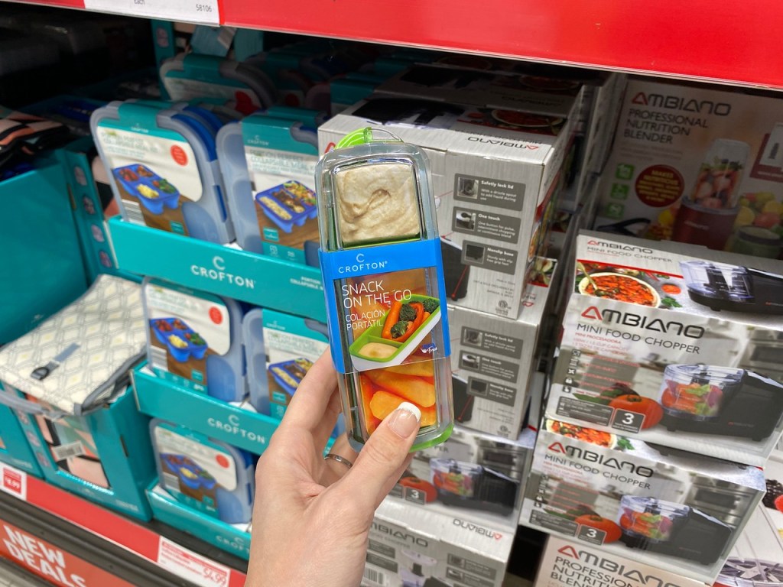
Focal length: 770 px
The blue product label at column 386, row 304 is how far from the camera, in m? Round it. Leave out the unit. 0.49
